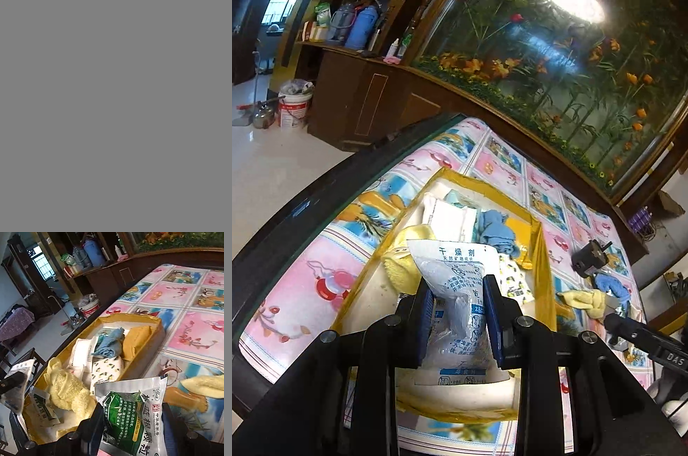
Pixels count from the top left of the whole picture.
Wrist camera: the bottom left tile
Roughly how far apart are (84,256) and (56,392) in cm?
173.6

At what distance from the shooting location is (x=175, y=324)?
0.962 ft

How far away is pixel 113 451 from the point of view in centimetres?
9.8

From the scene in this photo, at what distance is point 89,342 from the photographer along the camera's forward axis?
0.315 m

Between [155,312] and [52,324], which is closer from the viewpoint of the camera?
[155,312]

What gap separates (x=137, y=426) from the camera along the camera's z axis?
0.100 m

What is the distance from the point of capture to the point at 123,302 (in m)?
0.451

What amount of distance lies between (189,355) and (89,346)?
0.193 metres

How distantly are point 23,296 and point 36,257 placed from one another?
1.399 m

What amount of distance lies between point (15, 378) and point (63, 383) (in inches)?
3.08

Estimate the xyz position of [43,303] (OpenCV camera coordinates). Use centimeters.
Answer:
(-177.2, -107.4, 352.9)

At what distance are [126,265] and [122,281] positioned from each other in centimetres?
17.9

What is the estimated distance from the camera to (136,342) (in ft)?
0.830

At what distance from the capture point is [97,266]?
1.551 metres

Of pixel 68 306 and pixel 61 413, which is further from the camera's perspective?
pixel 68 306

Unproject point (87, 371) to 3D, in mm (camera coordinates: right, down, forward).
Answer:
(-49, 52, 293)

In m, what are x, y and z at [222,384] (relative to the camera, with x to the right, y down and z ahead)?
(0.135, 0.046, 0.144)

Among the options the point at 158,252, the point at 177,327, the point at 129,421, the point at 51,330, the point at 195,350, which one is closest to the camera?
the point at 129,421

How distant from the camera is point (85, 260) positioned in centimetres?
157.9

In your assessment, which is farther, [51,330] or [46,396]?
[51,330]

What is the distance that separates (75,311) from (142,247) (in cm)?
182.6

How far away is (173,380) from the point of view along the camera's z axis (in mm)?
205

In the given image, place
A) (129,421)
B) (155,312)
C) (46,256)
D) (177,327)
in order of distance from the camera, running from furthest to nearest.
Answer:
(46,256) > (155,312) > (177,327) > (129,421)
